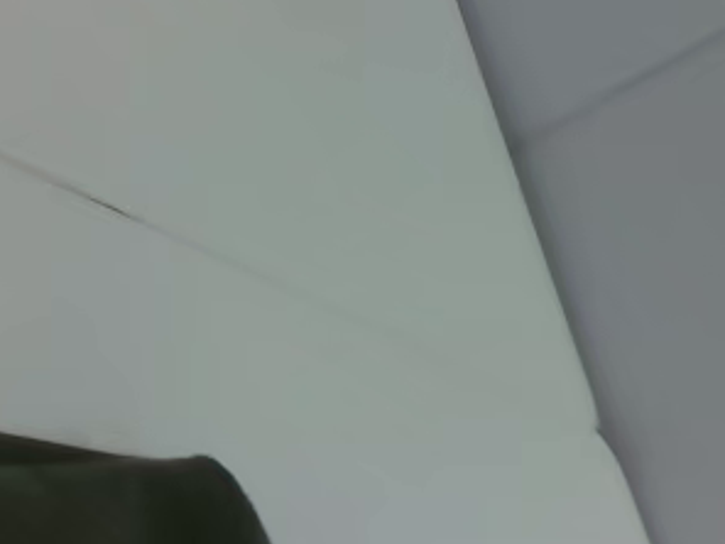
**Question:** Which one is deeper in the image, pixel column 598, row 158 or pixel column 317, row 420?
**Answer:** pixel column 598, row 158

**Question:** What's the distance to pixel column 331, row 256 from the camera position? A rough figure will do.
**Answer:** roughly 62 centimeters

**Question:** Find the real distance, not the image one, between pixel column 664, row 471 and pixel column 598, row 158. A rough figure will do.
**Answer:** roughly 20 centimeters

